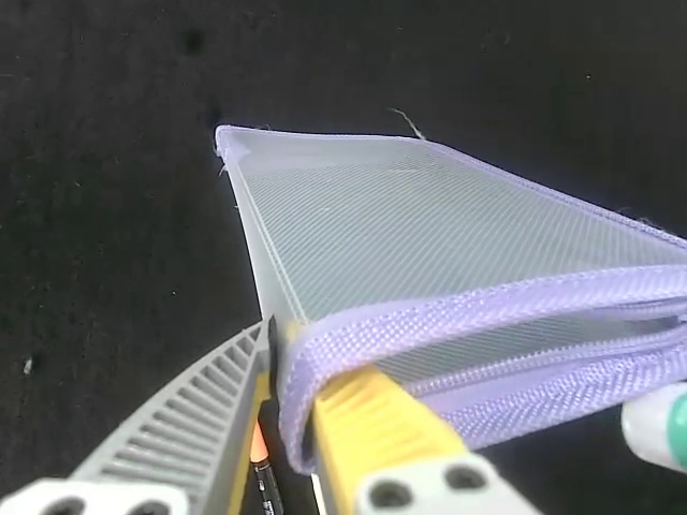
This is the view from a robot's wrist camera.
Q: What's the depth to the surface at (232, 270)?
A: 28.3 cm
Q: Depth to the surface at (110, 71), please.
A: 27.2 cm
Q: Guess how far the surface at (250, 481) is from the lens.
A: 28.8 cm
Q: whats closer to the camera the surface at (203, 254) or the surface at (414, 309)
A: the surface at (414, 309)
